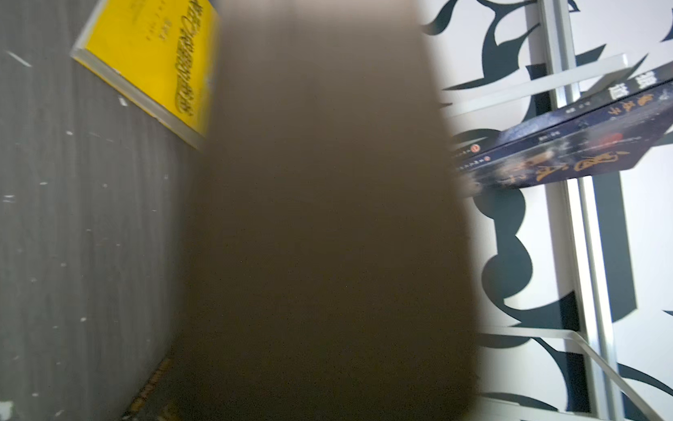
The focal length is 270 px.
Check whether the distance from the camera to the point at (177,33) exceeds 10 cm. Yes
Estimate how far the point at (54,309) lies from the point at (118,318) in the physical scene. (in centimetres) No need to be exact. 4
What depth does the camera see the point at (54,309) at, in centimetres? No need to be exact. 15
